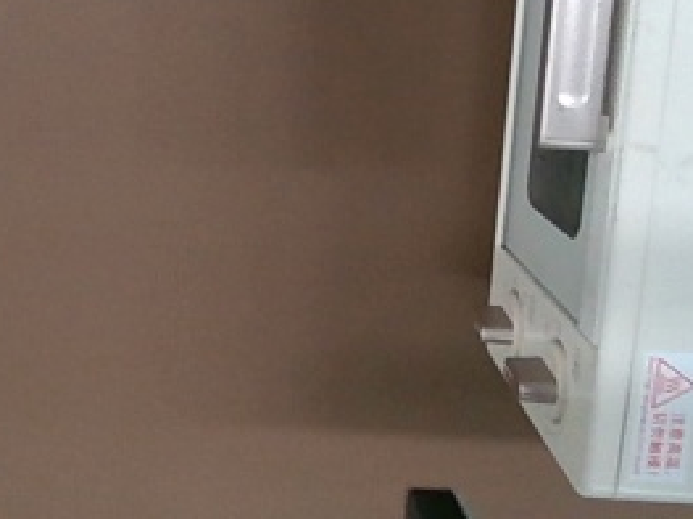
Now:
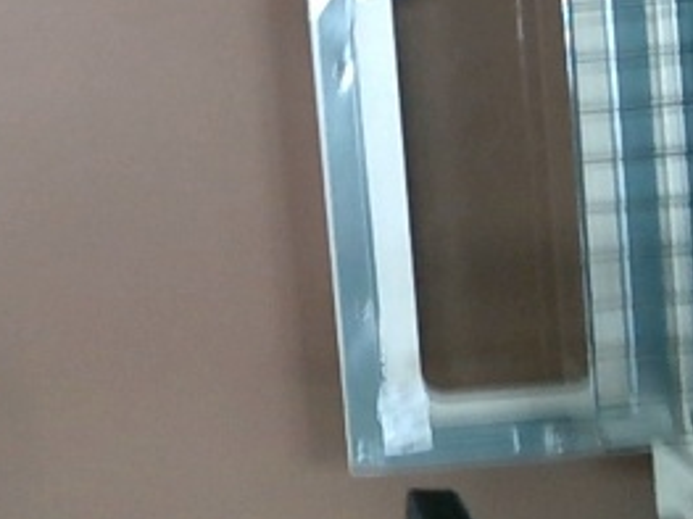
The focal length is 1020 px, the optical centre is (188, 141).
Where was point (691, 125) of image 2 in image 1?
out of view
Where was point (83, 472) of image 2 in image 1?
out of view
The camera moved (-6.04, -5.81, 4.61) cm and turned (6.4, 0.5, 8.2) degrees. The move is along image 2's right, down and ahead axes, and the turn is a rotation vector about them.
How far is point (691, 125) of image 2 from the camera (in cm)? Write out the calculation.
Match in image 1: out of view, so can't triangulate
Depth ~ 49.6 cm
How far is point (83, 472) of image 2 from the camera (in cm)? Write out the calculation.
Match in image 1: out of view, so can't triangulate
Depth ~ 55.6 cm
